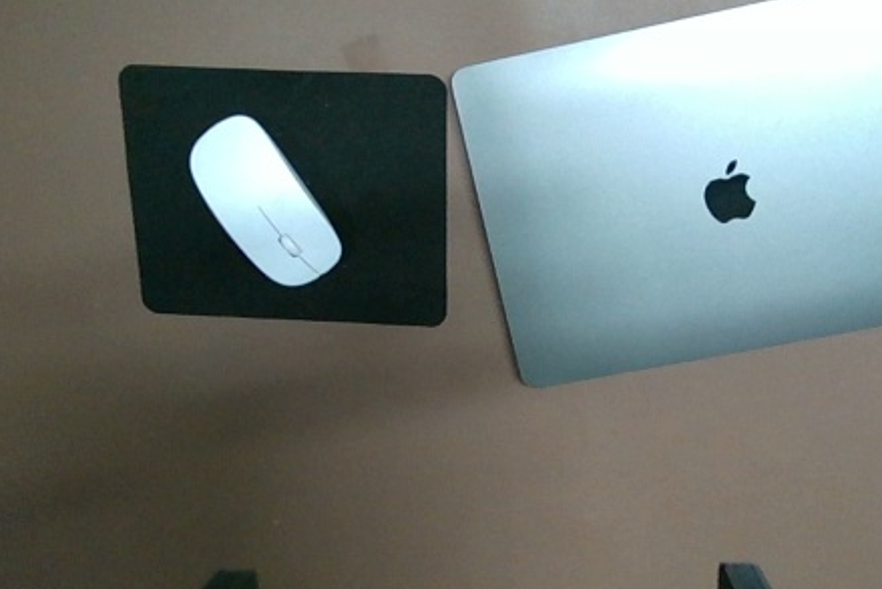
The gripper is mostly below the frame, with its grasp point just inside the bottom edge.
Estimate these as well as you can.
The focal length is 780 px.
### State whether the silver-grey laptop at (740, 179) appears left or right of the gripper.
right

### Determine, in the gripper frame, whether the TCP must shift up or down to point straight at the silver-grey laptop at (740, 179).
It's up.

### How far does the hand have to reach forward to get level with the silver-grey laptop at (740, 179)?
I'd say 0.327 metres.

